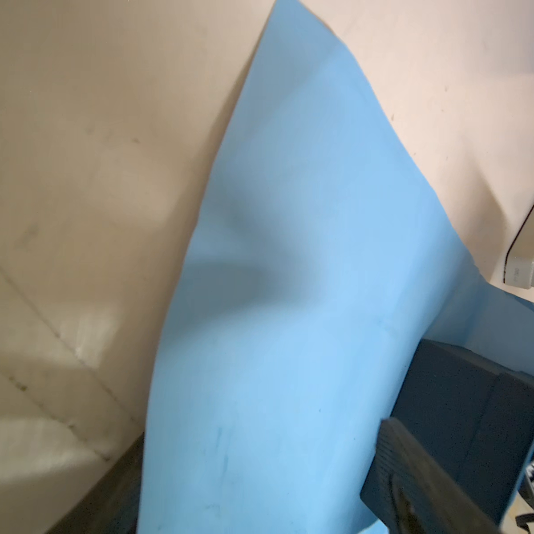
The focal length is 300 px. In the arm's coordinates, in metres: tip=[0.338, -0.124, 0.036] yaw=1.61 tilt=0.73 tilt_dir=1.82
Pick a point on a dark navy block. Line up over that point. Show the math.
Dark navy block: at (467, 406)
Spot straight below the gripper: (235, 396)
Gap right in the image: about 0.150 m
Gap up in the image: about -0.065 m
Image right, in the arm's axes = (cos(yaw), sin(yaw)) = (cos(1.61), sin(1.61)) = (-0.039, 0.999)
Image up, in the arm's axes = (-sin(yaw), cos(yaw)) = (-0.999, -0.039)
Move = gap right * image right + gap up * image up = 0.150 * (-0.039, 0.999) + (-0.065) * (-0.999, -0.039) = (0.059, 0.152) m
Target = tip + move = (0.338, -0.124) + (0.059, 0.152) = (0.397, 0.028) m
Length of the move = sqrt(0.059^2 + 0.152^2) = 0.163 m
Lined up before moving (within 0.02 m)? 0.163 >= 0.02, so no
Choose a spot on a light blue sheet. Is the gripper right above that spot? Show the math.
Light blue sheet: at (292, 277)
Spot straight below the gripper: (235, 396)
Gap right in the image: about 0.025 m
Gap up in the image: about 0.040 m
Image right, in the arm's axes = (cos(yaw), sin(yaw)) = (cos(1.61), sin(1.61)) = (-0.039, 0.999)
Image up, in the arm's axes = (-sin(yaw), cos(yaw)) = (-0.999, -0.039)
Move = gap right * image right + gap up * image up = 0.025 * (-0.039, 0.999) + 0.040 * (-0.999, -0.039) = (-0.041, 0.023) m
Target = tip + move = (0.338, -0.124) + (-0.041, 0.023) = (0.297, -0.101) m
Length of the move = sqrt((-0.041)^2 + 0.023^2) = 0.047 m
Lined up (within 0.02 m)? 0.047 >= 0.02, so no
